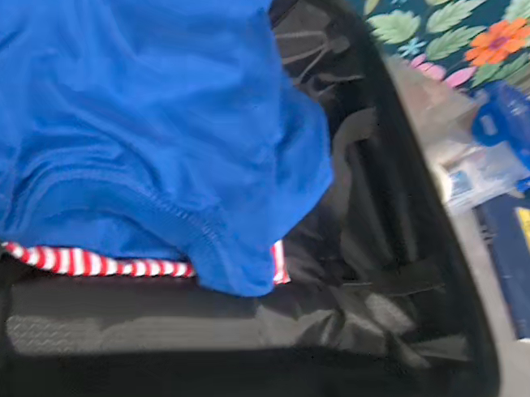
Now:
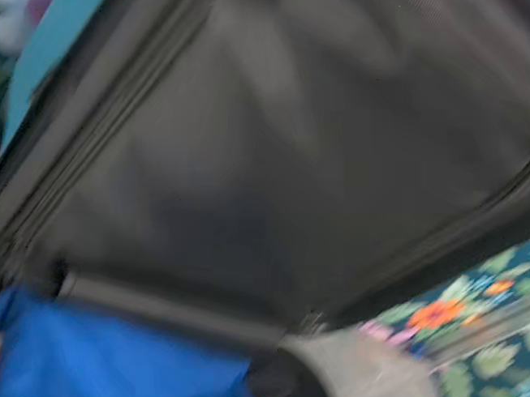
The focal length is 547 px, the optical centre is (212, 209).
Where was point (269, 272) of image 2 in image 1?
out of view
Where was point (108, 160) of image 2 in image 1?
out of view
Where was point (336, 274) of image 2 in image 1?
out of view
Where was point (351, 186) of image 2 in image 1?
out of view
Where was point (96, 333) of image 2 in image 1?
out of view
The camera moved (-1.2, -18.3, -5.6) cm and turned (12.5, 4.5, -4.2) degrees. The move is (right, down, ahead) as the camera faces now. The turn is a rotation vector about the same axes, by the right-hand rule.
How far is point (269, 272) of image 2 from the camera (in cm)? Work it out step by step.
Same point in image 1: out of view, so can't triangulate
Estimated depth ≈ 45.0 cm
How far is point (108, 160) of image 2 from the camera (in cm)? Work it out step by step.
Same point in image 1: out of view, so can't triangulate
Estimated depth ≈ 32.1 cm
